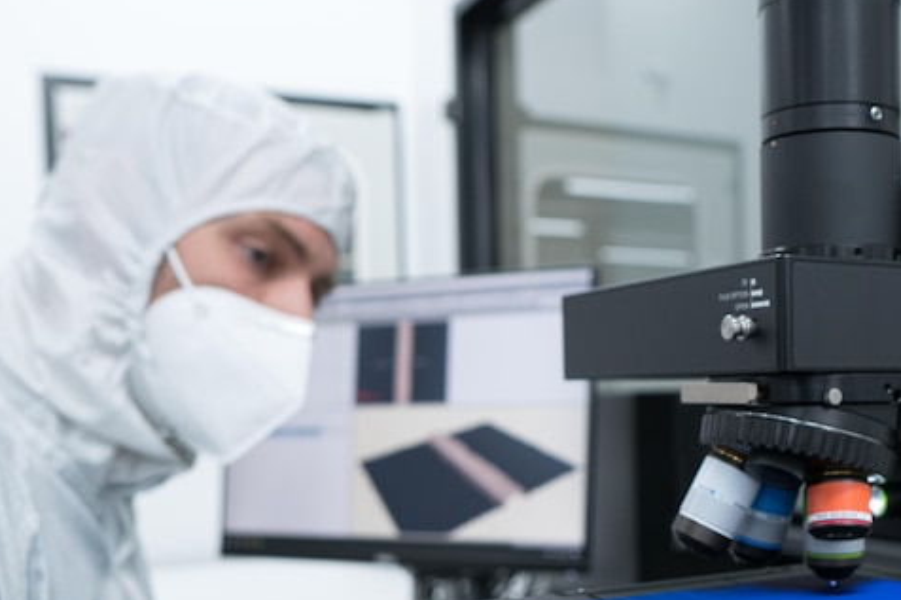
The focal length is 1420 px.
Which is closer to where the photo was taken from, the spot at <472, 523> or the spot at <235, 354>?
spot at <235, 354>
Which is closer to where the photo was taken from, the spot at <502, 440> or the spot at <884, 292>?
spot at <884, 292>
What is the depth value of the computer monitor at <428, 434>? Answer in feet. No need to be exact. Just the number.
5
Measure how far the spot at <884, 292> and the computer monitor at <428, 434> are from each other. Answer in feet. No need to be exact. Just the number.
3
